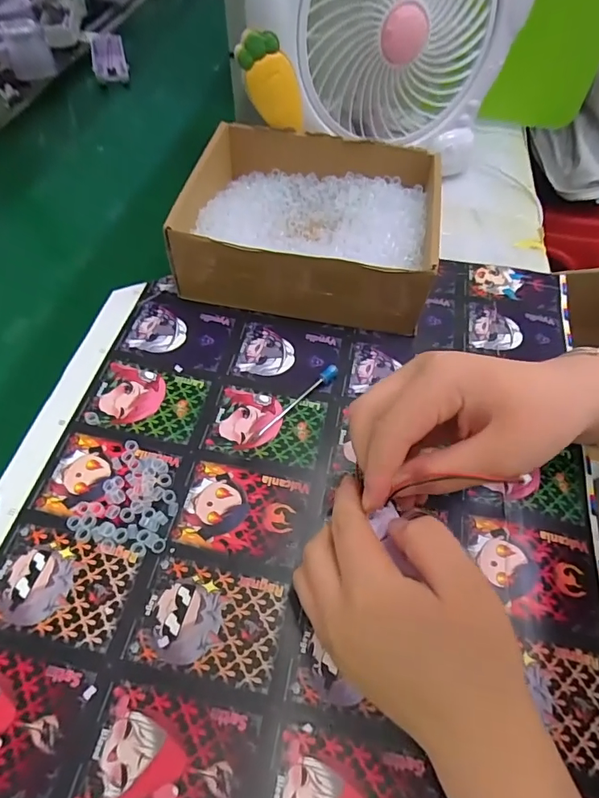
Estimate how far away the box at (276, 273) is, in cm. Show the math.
Edges: (166, 217), (438, 258)
Physical size across the line of sight ≈ 24.6 cm
Size in the image = √((438 - 166)² + (258 - 217)²) = 275 px
Focal length ≈ 460 px
Depth = focal length × physical size / size in the image = 460 × 24.6 / 275 = 41.1 cm
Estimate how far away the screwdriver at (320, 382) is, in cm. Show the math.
Edges: (258, 437), (335, 365)
Physical size across the line of sight ≈ 7.9 cm
Size in the image = √((335 - 258)² + (437 - 365)²) = 105 px
Depth = focal length × physical size / size in the image = 460 × 7.9 / 105 = 34.6 cm
